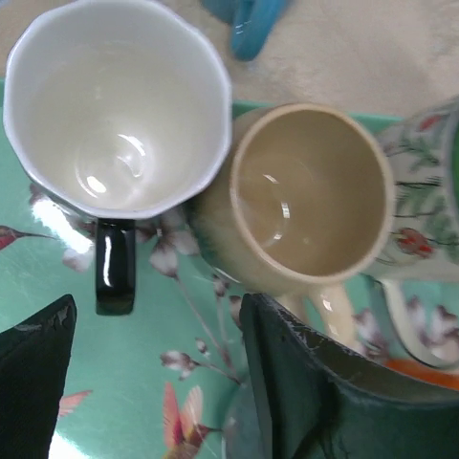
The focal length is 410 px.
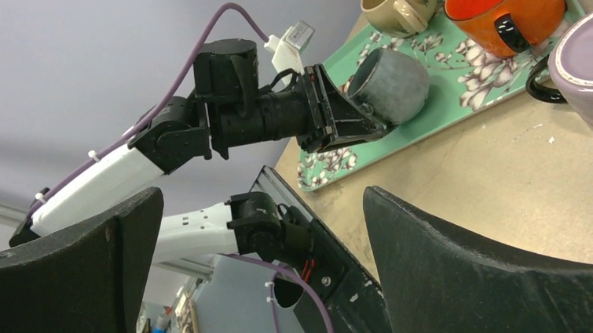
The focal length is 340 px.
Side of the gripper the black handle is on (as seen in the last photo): right
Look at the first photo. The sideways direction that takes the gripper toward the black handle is left.
